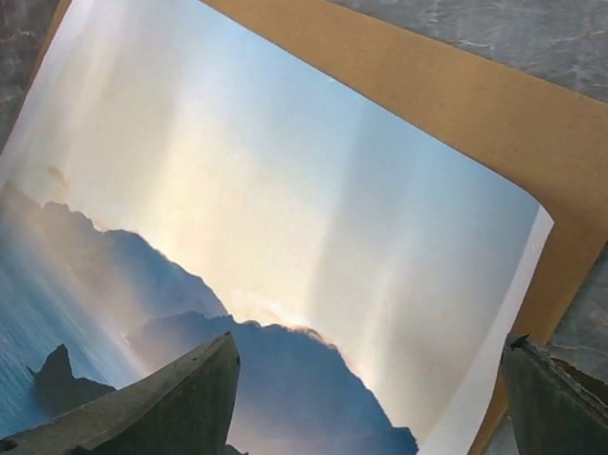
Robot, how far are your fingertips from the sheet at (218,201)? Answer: 12.2cm
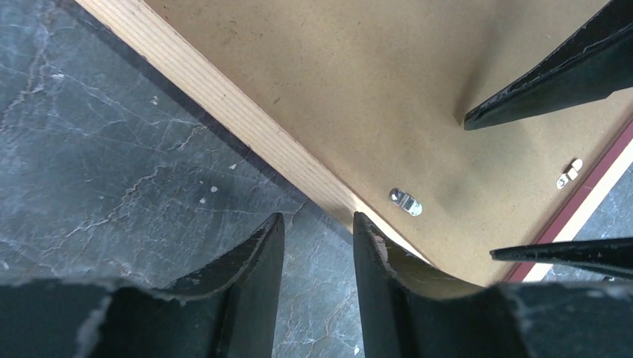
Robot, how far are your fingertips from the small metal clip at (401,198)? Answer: 5.1cm
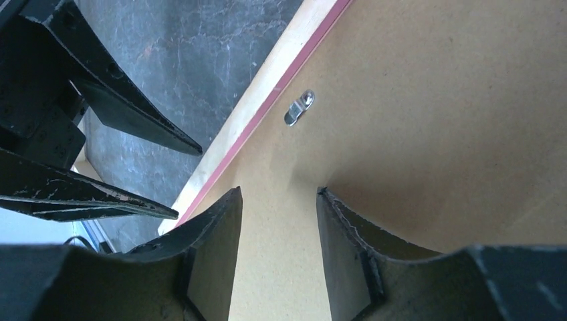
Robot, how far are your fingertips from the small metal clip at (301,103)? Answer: 4.9cm
